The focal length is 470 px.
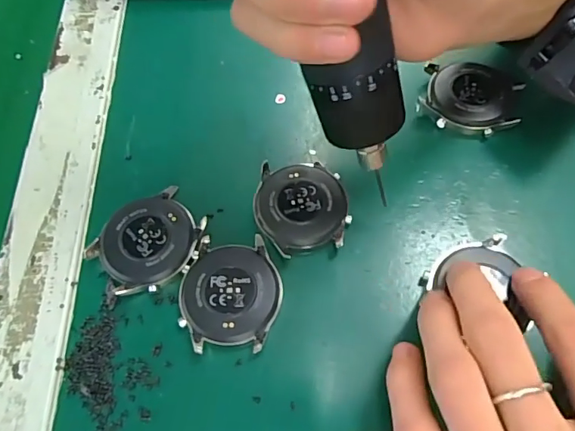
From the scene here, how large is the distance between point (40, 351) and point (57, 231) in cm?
5.9

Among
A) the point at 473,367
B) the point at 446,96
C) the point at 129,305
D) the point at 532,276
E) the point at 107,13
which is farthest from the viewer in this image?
the point at 107,13

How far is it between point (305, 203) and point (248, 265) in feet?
0.14

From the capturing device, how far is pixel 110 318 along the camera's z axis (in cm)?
21.6

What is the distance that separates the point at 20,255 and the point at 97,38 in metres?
0.15

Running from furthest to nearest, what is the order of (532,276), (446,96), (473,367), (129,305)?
1. (446,96)
2. (129,305)
3. (532,276)
4. (473,367)

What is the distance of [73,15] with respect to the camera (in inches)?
12.04

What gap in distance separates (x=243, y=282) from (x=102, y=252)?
0.223 ft

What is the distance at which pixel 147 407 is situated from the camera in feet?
0.65

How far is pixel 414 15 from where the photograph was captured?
0.570ft

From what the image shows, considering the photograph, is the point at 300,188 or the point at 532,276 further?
the point at 300,188

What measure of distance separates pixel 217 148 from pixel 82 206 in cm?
7.6

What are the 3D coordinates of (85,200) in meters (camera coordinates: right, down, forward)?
(-0.105, -0.008, 0.244)

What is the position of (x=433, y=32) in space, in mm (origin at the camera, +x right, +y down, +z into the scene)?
(56, -70, 180)

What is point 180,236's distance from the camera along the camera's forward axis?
0.732 feet

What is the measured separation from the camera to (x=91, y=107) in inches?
10.68

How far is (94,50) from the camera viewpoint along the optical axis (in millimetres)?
291

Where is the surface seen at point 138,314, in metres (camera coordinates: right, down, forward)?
(-0.068, 0.045, 0.217)

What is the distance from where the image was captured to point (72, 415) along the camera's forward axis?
0.649ft

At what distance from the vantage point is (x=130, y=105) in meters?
0.27

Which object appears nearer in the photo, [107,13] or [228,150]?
[228,150]

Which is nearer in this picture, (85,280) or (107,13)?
(85,280)

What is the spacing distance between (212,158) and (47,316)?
0.11 m
